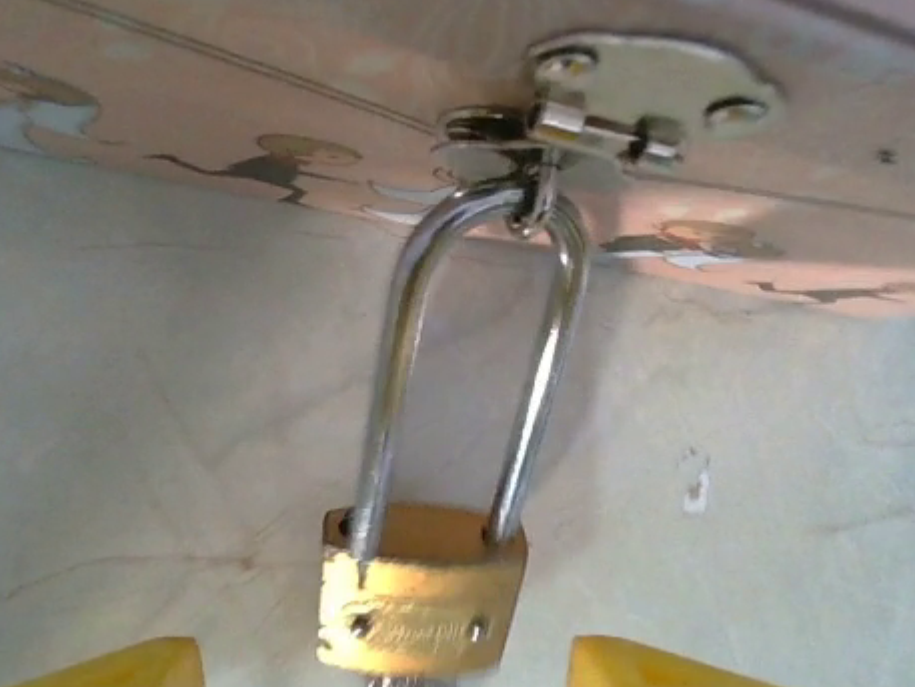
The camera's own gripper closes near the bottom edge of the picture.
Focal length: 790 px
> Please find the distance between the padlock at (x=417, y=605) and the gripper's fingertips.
about 27mm
